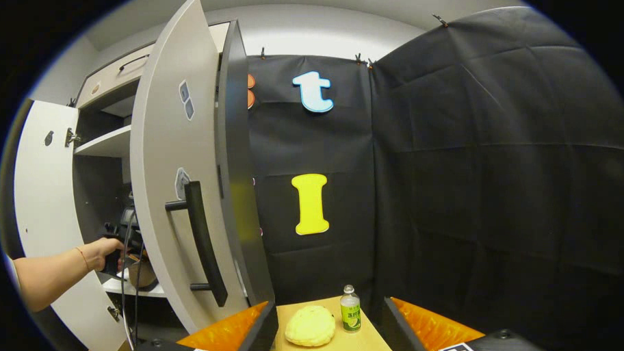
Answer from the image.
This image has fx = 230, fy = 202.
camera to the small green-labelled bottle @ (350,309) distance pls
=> 22.1 inches
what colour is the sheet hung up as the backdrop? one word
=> Black
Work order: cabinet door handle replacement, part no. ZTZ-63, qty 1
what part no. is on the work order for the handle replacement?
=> Part no. ZTZ-63
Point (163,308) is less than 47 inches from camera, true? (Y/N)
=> Y
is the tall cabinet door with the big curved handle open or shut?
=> It's open.
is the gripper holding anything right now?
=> No, the gripper's orange-tipped jaws are open and empty.
